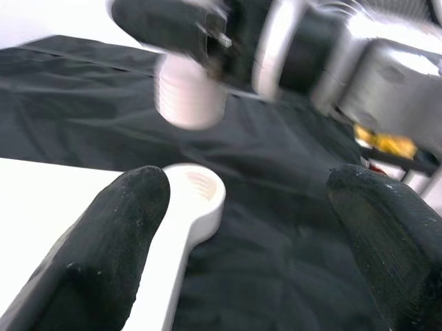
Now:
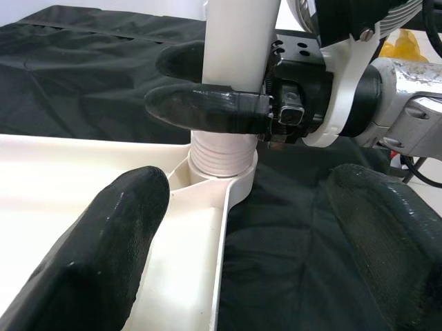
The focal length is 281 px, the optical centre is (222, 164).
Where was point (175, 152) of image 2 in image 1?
hidden
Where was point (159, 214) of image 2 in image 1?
on the gripper
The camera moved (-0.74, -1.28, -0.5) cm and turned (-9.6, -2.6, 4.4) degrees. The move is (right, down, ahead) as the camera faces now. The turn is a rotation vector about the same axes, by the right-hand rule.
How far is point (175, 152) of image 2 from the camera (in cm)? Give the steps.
In image 1: hidden, so can't triangulate
Estimated depth ≈ 23.2 cm
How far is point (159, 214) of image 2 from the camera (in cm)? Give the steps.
In image 1: it moves with the camera, so can't triangulate
Estimated depth ≈ 9.3 cm
